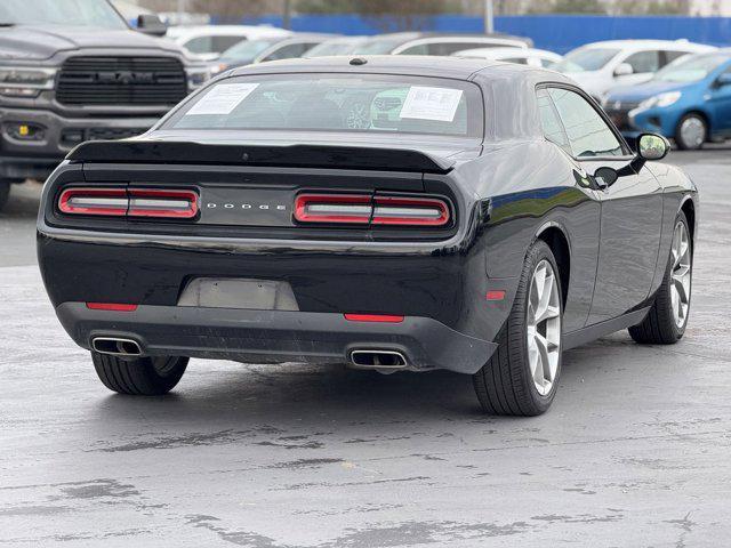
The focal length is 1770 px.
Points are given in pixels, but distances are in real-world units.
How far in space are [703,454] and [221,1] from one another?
227ft

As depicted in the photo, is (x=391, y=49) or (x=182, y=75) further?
(x=391, y=49)

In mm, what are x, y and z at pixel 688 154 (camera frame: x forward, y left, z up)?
(26797, -4894, 1810)

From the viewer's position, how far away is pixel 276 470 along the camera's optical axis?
634cm

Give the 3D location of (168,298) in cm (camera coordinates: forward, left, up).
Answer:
(685, 76, -10)

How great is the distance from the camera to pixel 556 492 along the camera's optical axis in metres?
6.02

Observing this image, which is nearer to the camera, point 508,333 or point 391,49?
point 508,333

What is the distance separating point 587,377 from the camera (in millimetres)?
8453

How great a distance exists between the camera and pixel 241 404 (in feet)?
25.3

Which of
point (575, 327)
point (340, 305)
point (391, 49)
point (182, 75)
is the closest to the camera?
point (340, 305)

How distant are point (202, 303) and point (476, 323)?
106cm

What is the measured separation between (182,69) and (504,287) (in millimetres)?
10355

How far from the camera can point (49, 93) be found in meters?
15.9

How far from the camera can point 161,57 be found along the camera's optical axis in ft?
54.5

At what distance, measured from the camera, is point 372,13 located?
6384 cm

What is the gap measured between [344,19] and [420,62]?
56913 millimetres

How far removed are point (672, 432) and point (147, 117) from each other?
10098mm

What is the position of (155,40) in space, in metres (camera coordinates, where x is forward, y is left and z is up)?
(16.92, 2.01, 2.24)

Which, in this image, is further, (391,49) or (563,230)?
(391,49)

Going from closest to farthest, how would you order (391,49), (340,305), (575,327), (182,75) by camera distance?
(340,305), (575,327), (182,75), (391,49)

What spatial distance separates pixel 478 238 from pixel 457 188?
0.69 feet

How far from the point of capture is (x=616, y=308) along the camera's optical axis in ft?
27.6

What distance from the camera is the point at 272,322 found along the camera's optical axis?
6.73 meters
